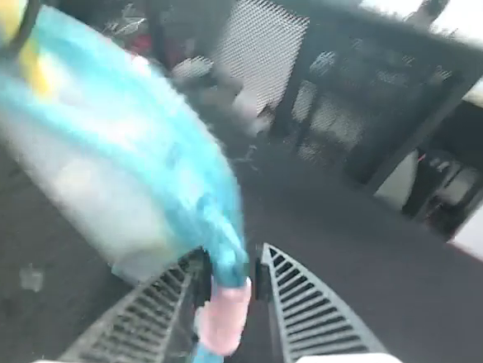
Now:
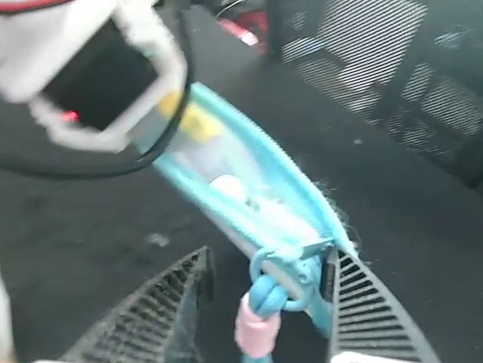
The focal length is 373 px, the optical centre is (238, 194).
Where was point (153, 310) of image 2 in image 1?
on the gripper
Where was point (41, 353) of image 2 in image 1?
out of view
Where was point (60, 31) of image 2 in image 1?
out of view
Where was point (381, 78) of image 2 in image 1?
[272, 99]
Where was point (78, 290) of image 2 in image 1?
out of view
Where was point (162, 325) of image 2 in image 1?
on the gripper
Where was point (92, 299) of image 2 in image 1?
out of view
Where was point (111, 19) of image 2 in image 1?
out of view
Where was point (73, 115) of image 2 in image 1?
out of view
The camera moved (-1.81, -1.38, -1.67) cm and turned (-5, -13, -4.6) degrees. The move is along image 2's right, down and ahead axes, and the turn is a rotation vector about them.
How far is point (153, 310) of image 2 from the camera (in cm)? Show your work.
Match in image 1: it moves with the camera, so can't triangulate
Depth by eye ≈ 10.0 cm
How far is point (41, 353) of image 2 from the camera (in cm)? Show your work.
Match in image 1: out of view, so can't triangulate
Depth by eye ≈ 24.3 cm
